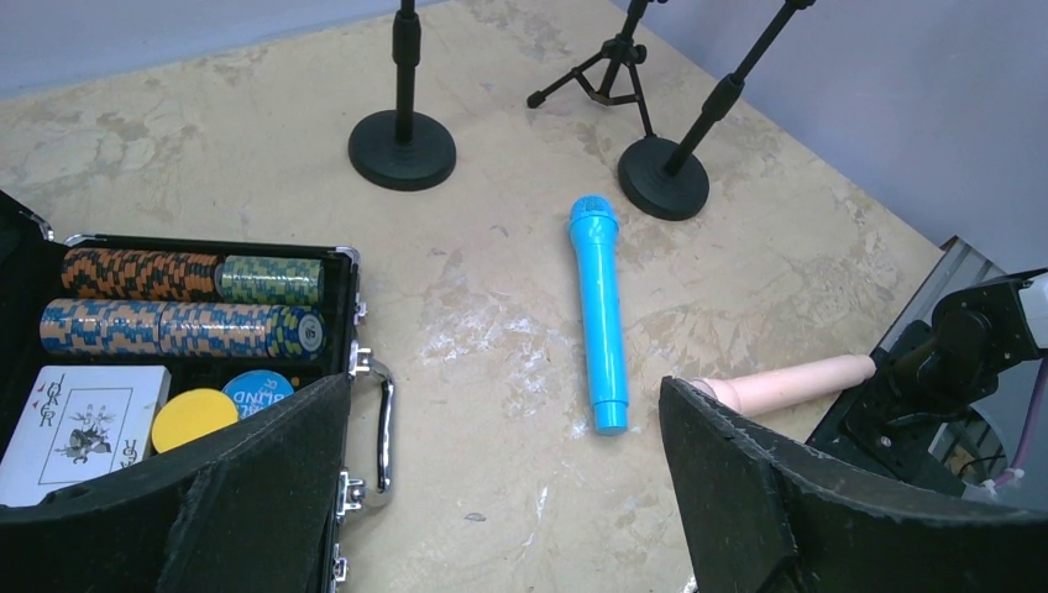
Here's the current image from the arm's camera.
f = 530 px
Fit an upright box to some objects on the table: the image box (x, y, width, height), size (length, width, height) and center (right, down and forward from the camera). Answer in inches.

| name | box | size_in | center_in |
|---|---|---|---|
| blue toy microphone | [568, 195, 61, 241] | [8.8, 1.6, 1.8] | [2.7, 0.5, 18.6] |

